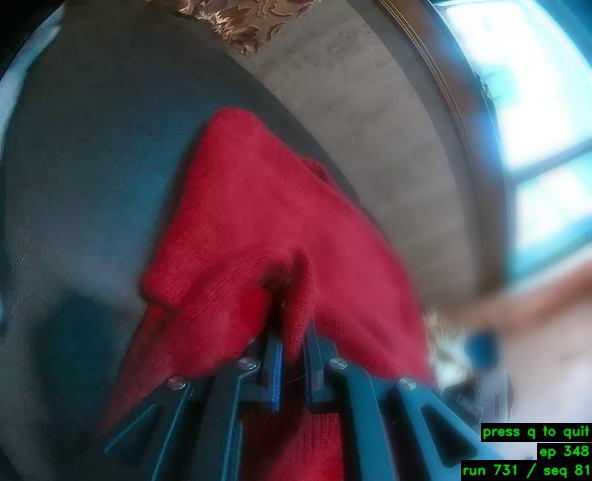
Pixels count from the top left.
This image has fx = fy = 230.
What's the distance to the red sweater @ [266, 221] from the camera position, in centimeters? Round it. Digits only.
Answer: 16
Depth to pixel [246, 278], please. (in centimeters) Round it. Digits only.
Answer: 11
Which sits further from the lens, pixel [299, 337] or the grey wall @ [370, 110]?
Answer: grey wall @ [370, 110]
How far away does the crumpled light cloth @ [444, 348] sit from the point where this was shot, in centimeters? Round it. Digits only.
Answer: 48
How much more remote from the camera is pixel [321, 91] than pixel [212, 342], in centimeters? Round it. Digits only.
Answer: 36
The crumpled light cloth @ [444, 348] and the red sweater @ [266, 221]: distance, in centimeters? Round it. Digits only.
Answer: 60
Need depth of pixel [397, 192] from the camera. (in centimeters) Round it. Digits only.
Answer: 61
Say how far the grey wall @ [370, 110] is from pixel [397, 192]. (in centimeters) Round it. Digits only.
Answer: 26
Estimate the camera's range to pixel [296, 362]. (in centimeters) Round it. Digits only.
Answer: 9
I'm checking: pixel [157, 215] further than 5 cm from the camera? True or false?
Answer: true
